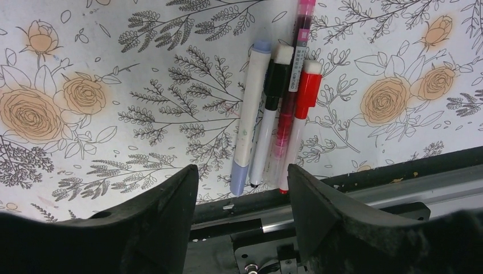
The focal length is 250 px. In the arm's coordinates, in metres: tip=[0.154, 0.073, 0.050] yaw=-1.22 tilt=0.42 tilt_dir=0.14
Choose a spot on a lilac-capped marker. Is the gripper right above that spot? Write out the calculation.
Lilac-capped marker: at (248, 134)
Spot straight below the gripper: (238, 139)
Gap right in the picture ≈ 0.007 m
Gap up in the picture ≈ 0.005 m
Picture right, in the arm's axes = (cos(yaw), sin(yaw)) = (cos(-1.22), sin(-1.22)) = (0.344, -0.939)
Picture up, in the arm's axes = (-sin(yaw), cos(yaw)) = (0.939, 0.344)
Move = gap right × picture right + gap up × picture up = 0.007 × (0.344, -0.939) + 0.005 × (0.939, 0.344) = (0.007, -0.005) m
Target = tip + move = (0.154, 0.073) + (0.007, -0.005) = (0.161, 0.068) m
Length of the move = √(0.007² + (-0.005)²) = 0.009 m
Lined up (within 0.02 m)? 0.009 < 0.02, so yes
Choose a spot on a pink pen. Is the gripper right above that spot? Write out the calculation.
Pink pen: at (291, 85)
Spot straight below the gripper: (238, 139)
Gap right in the picture ≈ 0.038 m
Gap up in the picture ≈ 0.040 m
Picture right, in the arm's axes = (cos(yaw), sin(yaw)) = (cos(-1.22), sin(-1.22)) = (0.344, -0.939)
Picture up, in the arm's axes = (-sin(yaw), cos(yaw)) = (0.939, 0.344)
Move = gap right × picture right + gap up × picture up = 0.038 × (0.344, -0.939) + 0.040 × (0.939, 0.344) = (0.051, -0.022) m
Target = tip + move = (0.154, 0.073) + (0.051, -0.022) = (0.205, 0.051) m
Length of the move = √(0.051² + (-0.022)²) = 0.056 m
Lined up (within 0.02 m)? 0.056 ≥ 0.02, so no
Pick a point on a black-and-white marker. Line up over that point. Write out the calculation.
Black-and-white marker: at (271, 114)
Spot straight below the gripper: (238, 139)
Gap right in the picture ≈ 0.024 m
Gap up in the picture ≈ 0.020 m
Picture right, in the arm's axes = (cos(yaw), sin(yaw)) = (cos(-1.22), sin(-1.22)) = (0.344, -0.939)
Picture up, in the arm's axes = (-sin(yaw), cos(yaw)) = (0.939, 0.344)
Move = gap right × picture right + gap up × picture up = 0.024 × (0.344, -0.939) + 0.020 × (0.939, 0.344) = (0.027, -0.016) m
Target = tip + move = (0.154, 0.073) + (0.027, -0.016) = (0.181, 0.057) m
Length of the move = √(0.027² + (-0.016)²) = 0.031 m
Already lined up (within 0.02 m)? 0.031 ≥ 0.02, so no
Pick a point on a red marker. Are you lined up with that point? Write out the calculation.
Red marker: at (300, 120)
Spot straight below the gripper: (238, 139)
Gap right in the picture ≈ 0.046 m
Gap up in the picture ≈ 0.014 m
Picture right, in the arm's axes = (cos(yaw), sin(yaw)) = (cos(-1.22), sin(-1.22)) = (0.344, -0.939)
Picture up, in the arm's axes = (-sin(yaw), cos(yaw)) = (0.939, 0.344)
Move = gap right × picture right + gap up × picture up = 0.046 × (0.344, -0.939) + 0.014 × (0.939, 0.344) = (0.029, -0.038) m
Target = tip + move = (0.154, 0.073) + (0.029, -0.038) = (0.183, 0.035) m
Length of the move = √(0.029² + (-0.038)²) = 0.048 m
Lined up (within 0.02 m)? 0.048 ≥ 0.02, so no
